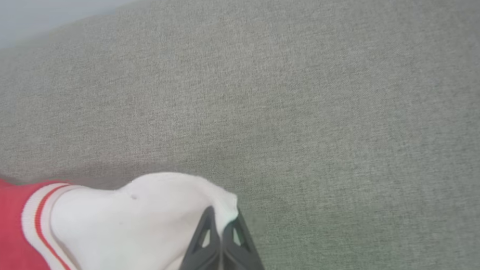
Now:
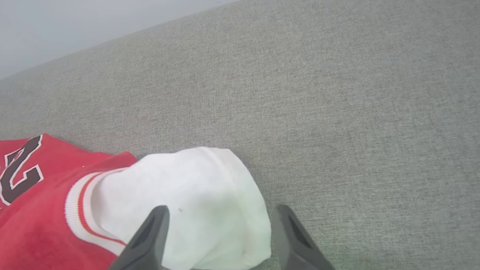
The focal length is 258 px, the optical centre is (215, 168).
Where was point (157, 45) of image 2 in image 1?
[90, 50]
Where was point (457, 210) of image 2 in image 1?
out of view
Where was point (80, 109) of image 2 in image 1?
[4, 137]
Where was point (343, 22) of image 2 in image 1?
[302, 31]
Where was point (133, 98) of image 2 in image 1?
[62, 125]
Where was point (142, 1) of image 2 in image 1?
out of view
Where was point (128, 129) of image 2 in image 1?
[58, 167]
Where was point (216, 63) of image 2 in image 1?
[156, 82]
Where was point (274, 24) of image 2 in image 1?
[223, 30]
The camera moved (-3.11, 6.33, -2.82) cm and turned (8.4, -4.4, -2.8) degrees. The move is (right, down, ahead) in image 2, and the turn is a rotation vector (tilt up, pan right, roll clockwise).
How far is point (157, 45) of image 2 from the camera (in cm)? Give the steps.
Match in image 1: (90, 50)
Lens distortion: small
Corrected for the turn = (90, 50) rotated by (-8.4, 4.4, 2.8) degrees = (124, 91)
Disparity in y = 91 - 45 = 46 px
Pixels from centre = 91 - 168 = -77 px
Depth = (focal length × move down - pixels from centre × move ahead) / disparity = (258 × 6.33 - (-77) × (-2.82)) / 46 = (1633.14 - 217.14) / 46 = 1416 / 46 = 30.8 cm
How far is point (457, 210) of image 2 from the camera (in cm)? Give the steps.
Match in image 1: out of view, so can't triangulate
Estimated depth ≈ 15.1 cm
